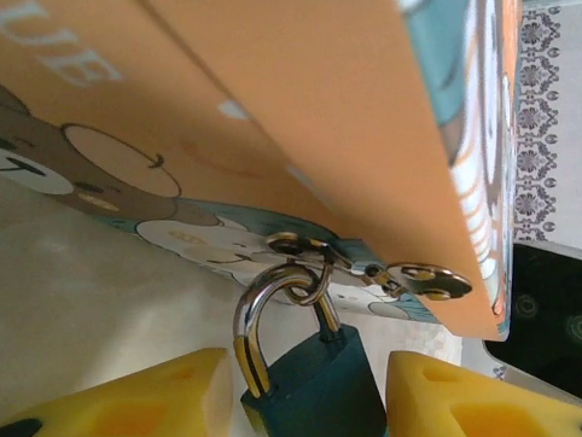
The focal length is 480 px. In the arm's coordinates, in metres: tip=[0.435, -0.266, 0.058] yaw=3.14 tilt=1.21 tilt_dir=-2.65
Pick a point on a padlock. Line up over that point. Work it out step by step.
Padlock: at (314, 408)
Where the gripper would land: (308, 374)
Offset right in the picture ≈ -0.007 m
Offset up in the picture ≈ -0.003 m
Picture right, in the arm's axes = (cos(yaw), sin(yaw)) = (cos(3.14), sin(3.14)) = (-1.000, 0.002)
Picture up, in the arm's axes = (-sin(yaw), cos(yaw)) = (-0.002, -1.000)
Move = offset right * picture right + offset up * picture up = -0.007 * (-1.000, 0.002) + (-0.003) * (-0.002, -1.000) = (0.007, 0.003) m
New position = tip + move = (0.435, -0.266) + (0.007, 0.003) = (0.442, -0.263) m
Length of the move = sqrt(0.007^2 + 0.003^2) = 0.008 m
Lined up to begin with (within 0.02 m)? 0.008 < 0.02, so yes
